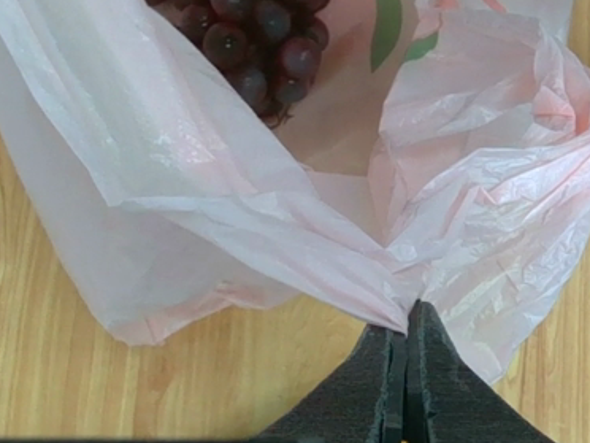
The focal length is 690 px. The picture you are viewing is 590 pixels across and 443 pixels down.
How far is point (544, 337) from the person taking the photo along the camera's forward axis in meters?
0.359

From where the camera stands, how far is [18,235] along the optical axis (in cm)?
38.9

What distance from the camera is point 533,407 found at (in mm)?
354

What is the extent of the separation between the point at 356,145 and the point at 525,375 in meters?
0.157

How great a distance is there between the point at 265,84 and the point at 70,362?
17.6 centimetres

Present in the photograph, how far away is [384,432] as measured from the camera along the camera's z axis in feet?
0.267

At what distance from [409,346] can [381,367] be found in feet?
0.039

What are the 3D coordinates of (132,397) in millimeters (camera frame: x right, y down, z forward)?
(-82, 91, 372)

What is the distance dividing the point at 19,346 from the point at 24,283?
3.3 centimetres

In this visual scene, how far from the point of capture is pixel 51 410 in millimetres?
374

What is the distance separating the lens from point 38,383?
377mm

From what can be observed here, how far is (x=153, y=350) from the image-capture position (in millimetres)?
374

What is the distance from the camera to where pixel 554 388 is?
35.4 centimetres

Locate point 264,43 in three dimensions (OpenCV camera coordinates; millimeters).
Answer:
(-13, -84, 334)

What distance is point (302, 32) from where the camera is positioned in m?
0.348

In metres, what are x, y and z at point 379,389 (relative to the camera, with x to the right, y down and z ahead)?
(0.012, 0.023, 0.095)
